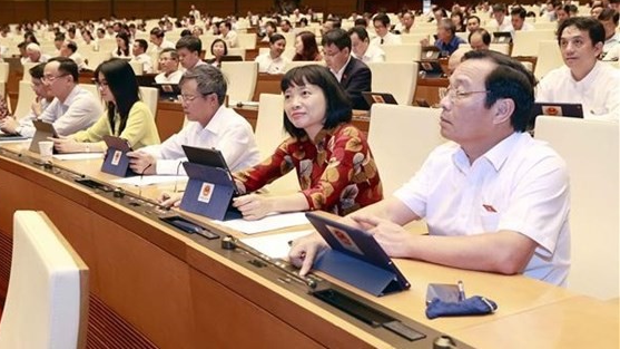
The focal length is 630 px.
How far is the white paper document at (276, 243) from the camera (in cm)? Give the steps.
Opposite edges: (241, 240), (313, 231)
Real size ≈ 17.2 cm
Size in pixels = √((313 − 241)² + (240 − 231)²) = 73 px
Depth = focal length × real size / size in pixels = 630 × 17.2 / 73 = 148.4 cm
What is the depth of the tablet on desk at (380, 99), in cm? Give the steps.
Opposite edges: (364, 98), (395, 98)
Real size ≈ 15.3 cm
Size in pixels = 395 − 364 = 31 px
Depth = focal length × real size / size in pixels = 630 × 15.3 / 31 = 310.9 cm
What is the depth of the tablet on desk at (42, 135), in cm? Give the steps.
Opposite edges: (38, 119), (38, 153)
Real size ≈ 15.7 cm
Size in pixels = 153 − 119 = 34 px
Depth = focal length × real size / size in pixels = 630 × 15.7 / 34 = 290.9 cm
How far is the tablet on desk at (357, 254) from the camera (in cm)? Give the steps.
Opposite edges: (305, 213), (408, 288)
Real size ≈ 24.3 cm
Size in pixels = √((408 − 305)² + (288 − 213)²) = 127 px
Depth = focal length × real size / size in pixels = 630 × 24.3 / 127 = 120.5 cm
